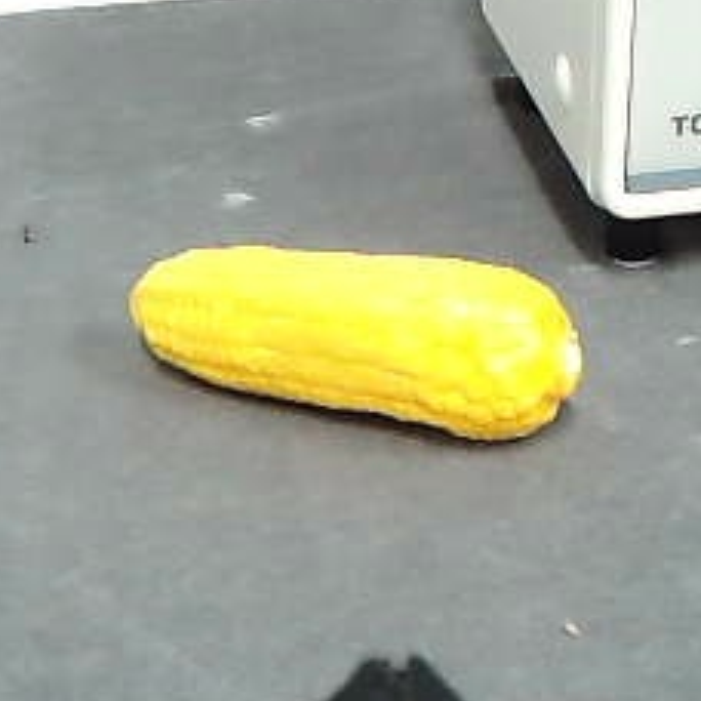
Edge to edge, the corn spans 4 cm.
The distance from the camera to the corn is 35 cm.
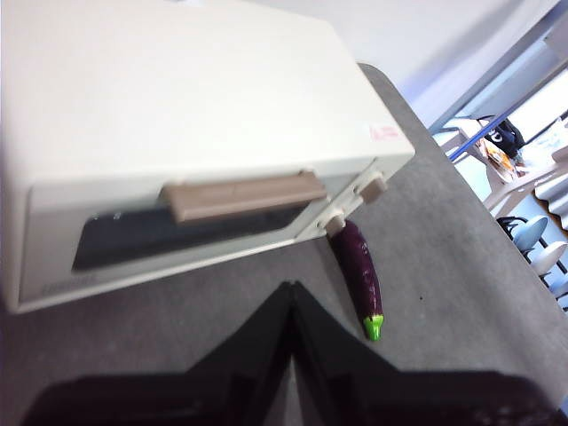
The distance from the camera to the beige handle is 29 cm.
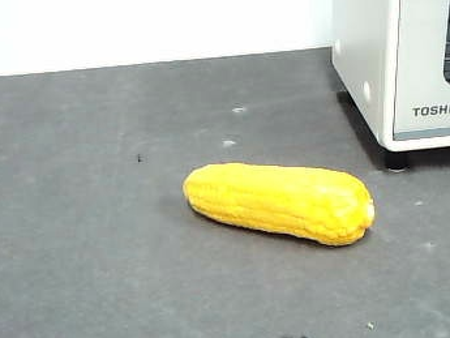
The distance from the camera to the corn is 35 cm.
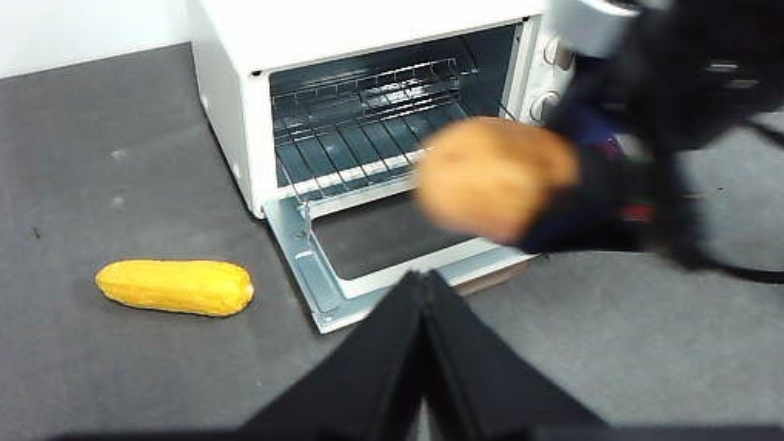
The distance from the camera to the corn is 59 cm.
